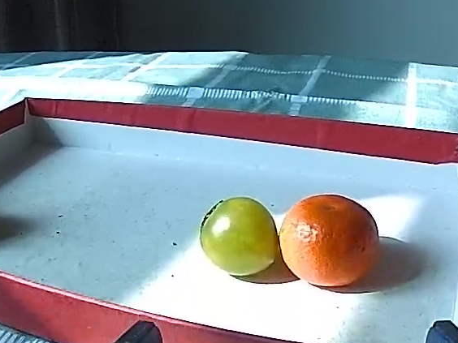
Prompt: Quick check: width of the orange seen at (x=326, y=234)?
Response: 4.2 centimeters.

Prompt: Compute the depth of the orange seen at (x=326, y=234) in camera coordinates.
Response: 25.3 centimeters.

